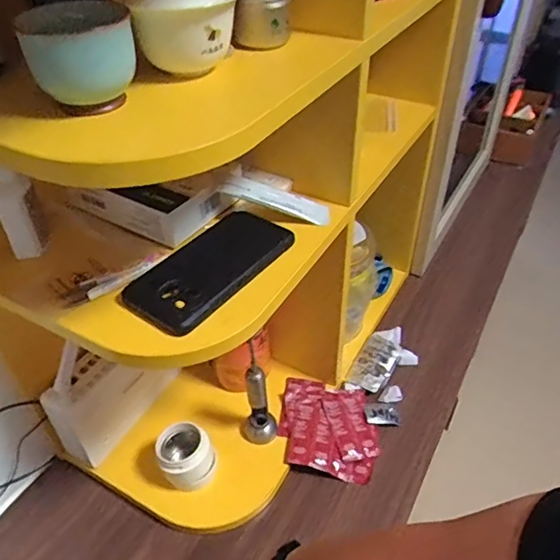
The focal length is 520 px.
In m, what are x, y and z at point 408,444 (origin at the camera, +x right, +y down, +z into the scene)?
(0.182, 0.234, 0.745)

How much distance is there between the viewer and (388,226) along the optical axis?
42.06 inches

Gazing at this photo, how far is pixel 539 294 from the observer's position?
1.354 metres

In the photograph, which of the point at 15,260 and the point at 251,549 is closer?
the point at 15,260

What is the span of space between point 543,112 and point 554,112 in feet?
0.377

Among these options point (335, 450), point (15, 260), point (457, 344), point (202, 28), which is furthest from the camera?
point (457, 344)

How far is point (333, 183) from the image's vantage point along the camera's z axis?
0.578 m

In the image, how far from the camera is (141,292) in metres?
0.464

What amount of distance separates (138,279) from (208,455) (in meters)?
0.279

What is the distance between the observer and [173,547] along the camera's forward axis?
2.036 ft

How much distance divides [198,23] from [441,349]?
98.5 centimetres

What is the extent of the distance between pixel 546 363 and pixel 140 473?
1.153m

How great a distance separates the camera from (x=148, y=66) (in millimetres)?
390

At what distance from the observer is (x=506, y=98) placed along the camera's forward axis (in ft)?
4.897

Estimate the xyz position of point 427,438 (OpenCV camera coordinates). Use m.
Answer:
(0.215, 0.231, 0.764)

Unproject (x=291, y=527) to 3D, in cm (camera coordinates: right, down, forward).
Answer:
(1.4, 30.2, 64.1)

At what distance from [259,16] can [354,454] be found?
0.539m

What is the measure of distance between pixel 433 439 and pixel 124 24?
26.34 inches

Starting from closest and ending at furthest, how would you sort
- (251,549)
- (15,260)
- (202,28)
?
(202,28) < (15,260) < (251,549)

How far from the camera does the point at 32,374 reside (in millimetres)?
612

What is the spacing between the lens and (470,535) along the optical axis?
33.1 cm

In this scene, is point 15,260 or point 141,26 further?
point 15,260
